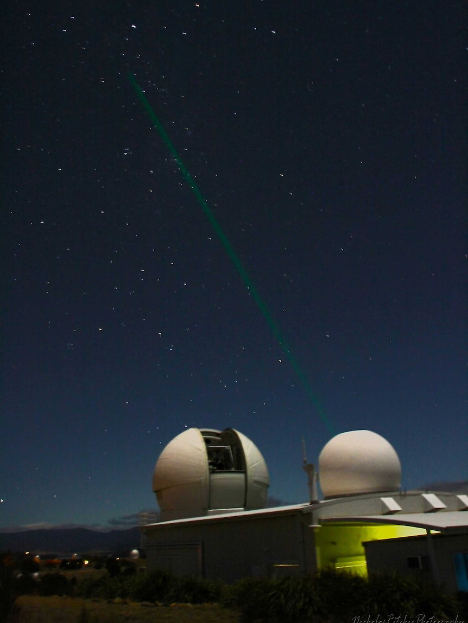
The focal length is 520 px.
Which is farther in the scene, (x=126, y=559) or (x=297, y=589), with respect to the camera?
(x=126, y=559)

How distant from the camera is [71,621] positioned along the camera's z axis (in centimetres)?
895

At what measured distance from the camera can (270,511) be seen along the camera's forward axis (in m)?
14.7

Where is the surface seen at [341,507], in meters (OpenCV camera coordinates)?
(2.86, 5.24, 13.83)

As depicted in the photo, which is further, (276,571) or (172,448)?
(172,448)

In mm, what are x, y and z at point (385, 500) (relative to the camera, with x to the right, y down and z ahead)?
(4325, 5401, 14781)

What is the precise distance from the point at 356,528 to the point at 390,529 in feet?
4.85

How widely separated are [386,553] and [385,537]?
3.77 metres

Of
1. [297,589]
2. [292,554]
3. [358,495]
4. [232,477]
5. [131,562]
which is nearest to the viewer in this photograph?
[297,589]

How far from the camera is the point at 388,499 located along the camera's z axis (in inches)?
586

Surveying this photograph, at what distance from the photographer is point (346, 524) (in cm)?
1419

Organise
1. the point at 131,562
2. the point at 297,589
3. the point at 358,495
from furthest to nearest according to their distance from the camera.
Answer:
the point at 131,562, the point at 358,495, the point at 297,589

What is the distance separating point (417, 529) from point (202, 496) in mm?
7738

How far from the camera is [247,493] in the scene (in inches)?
789

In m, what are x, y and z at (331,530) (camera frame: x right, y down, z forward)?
(2.65, 5.96, 14.12)

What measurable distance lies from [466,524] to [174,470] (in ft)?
38.9

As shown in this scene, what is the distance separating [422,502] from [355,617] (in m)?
7.11

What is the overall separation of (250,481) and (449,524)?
32.0ft

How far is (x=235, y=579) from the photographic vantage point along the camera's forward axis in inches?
589

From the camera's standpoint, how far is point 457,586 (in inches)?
441

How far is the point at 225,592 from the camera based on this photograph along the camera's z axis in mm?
12734

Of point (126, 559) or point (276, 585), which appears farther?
point (126, 559)

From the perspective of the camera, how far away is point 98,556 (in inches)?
1905
